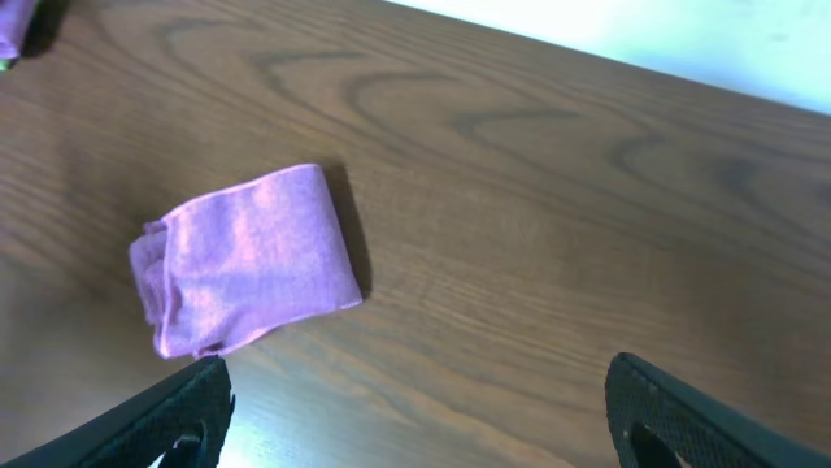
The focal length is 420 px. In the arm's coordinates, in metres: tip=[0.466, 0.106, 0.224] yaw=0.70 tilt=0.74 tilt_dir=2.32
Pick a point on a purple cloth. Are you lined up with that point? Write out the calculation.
Purple cloth: pixel (240, 259)
Going straight down, the gripper lands at: (426, 372)
Gap right in the picture ≈ -0.145 m
Gap up in the picture ≈ 0.083 m
Picture right, in the arm's axes = (cos(yaw), sin(yaw)) = (cos(0.70), sin(0.70)) = (0.765, 0.644)
Picture up, in the arm's axes = (-sin(yaw), cos(yaw)) = (-0.644, 0.765)
Move = gap right · picture right + gap up · picture up = -0.145 · (0.765, 0.644) + 0.083 · (-0.644, 0.765) = (-0.164, -0.030) m
Target = tip + move = (0.466, 0.106) + (-0.164, -0.030) = (0.302, 0.076) m
Length of the move = √((-0.164)² + (-0.030)²) = 0.167 m
Lined up (within 0.02 m)? 0.167 ≥ 0.02, so no
